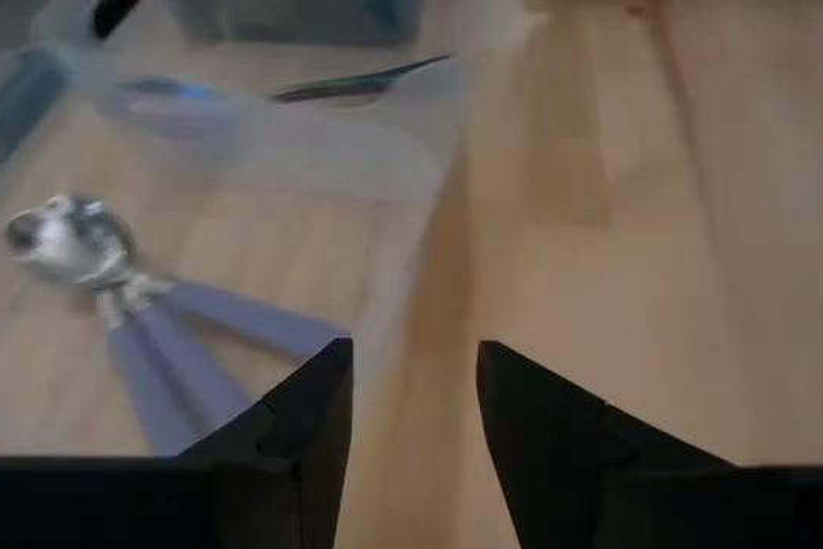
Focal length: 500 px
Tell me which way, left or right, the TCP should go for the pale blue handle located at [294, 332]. left
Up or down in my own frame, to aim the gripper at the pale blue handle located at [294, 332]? down
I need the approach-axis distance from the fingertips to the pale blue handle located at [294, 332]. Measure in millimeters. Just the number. 95
